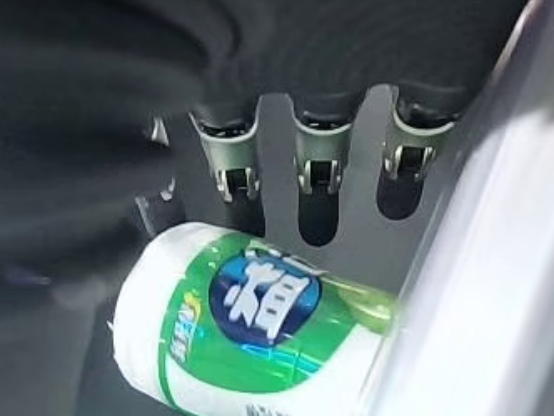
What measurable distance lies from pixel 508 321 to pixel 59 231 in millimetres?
79

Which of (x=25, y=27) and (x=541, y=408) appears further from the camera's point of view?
(x=541, y=408)

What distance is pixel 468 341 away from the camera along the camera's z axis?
0.10m

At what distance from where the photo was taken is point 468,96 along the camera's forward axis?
9.5cm

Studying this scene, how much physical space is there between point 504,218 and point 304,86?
4.8cm

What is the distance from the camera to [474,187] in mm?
112

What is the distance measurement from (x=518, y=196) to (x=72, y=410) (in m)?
0.09

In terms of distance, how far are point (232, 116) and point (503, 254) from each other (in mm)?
72

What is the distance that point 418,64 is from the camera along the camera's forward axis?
0.09 m

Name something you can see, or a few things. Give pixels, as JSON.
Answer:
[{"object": "canister", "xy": [257, 324]}]

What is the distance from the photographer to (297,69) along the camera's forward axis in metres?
0.09

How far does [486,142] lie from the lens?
11.9 cm

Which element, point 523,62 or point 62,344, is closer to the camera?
point 62,344

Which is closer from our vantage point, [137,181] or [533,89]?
[137,181]

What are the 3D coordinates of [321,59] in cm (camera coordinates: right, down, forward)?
(0.7, -2.2, 8.4)

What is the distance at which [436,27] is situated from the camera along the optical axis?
0.259ft

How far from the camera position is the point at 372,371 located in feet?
0.30

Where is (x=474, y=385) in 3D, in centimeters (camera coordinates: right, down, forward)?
(3.6, 3.2, 9.2)
